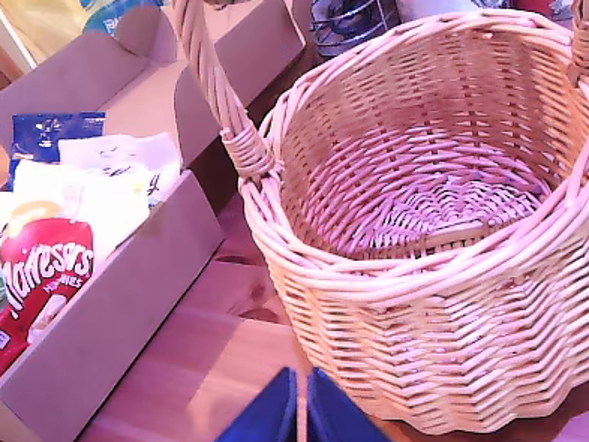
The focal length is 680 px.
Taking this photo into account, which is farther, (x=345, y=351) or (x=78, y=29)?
(x=78, y=29)

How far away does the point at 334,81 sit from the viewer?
38.3cm

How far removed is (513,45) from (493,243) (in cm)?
15.4

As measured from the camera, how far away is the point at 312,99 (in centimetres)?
37.9

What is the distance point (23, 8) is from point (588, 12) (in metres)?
0.77

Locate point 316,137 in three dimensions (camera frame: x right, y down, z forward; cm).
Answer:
(1.3, -4.9, 39.6)

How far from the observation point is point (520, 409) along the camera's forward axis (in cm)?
29.3

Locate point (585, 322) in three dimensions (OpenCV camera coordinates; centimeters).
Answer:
(12.0, 4.2, 27.9)

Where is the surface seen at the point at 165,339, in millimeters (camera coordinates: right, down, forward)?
(-86, 79, 448)

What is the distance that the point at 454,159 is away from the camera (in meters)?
0.43

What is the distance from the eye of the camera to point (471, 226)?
416mm

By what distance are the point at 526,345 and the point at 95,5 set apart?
2.281 ft

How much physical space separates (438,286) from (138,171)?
1.040ft

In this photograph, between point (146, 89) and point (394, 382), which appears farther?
point (146, 89)

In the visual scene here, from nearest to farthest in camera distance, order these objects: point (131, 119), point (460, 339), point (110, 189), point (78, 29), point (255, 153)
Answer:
point (460, 339), point (255, 153), point (110, 189), point (131, 119), point (78, 29)

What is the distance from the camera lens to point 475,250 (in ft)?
0.80

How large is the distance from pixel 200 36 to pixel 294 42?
1.159 feet

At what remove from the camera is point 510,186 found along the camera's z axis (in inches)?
16.46

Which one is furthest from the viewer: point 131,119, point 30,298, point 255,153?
point 131,119

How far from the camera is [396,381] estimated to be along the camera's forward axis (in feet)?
0.88

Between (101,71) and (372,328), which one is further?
(101,71)

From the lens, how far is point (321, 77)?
0.38 meters

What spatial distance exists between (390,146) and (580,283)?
0.18 metres
